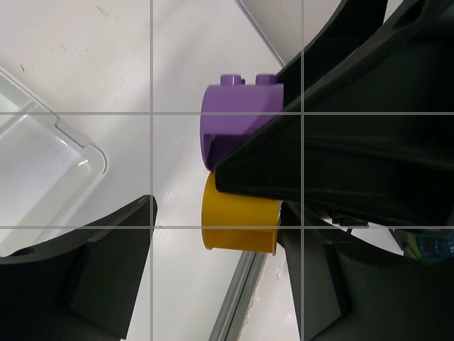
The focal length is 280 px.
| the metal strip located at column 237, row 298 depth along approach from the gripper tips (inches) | 1.2 |
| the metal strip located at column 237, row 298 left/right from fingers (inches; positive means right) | +0.8 |
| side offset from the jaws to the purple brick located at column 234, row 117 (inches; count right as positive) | +0.3 |
